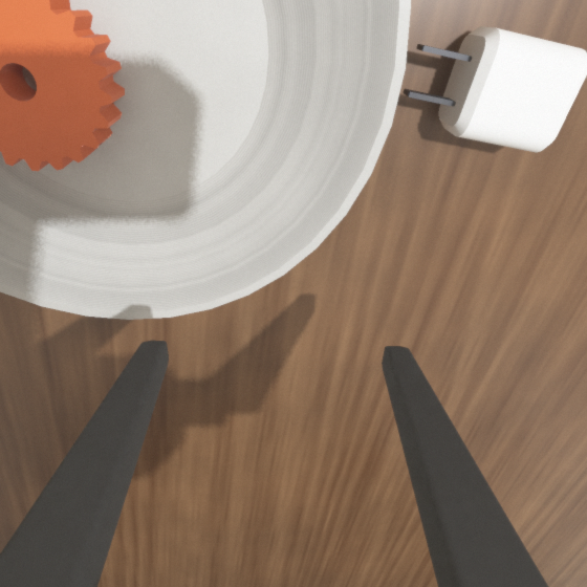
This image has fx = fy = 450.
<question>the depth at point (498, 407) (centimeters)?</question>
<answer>Around 23.8 centimeters.</answer>
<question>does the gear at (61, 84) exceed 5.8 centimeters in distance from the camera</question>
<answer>Yes.</answer>
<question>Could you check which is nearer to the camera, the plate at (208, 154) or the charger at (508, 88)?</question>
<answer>The charger.</answer>
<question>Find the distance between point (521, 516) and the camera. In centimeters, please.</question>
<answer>Around 29.5 centimeters.</answer>
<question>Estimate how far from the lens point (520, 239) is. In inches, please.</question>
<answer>Around 7.3 inches.</answer>
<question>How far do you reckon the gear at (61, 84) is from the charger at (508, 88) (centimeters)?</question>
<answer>Around 12.9 centimeters.</answer>
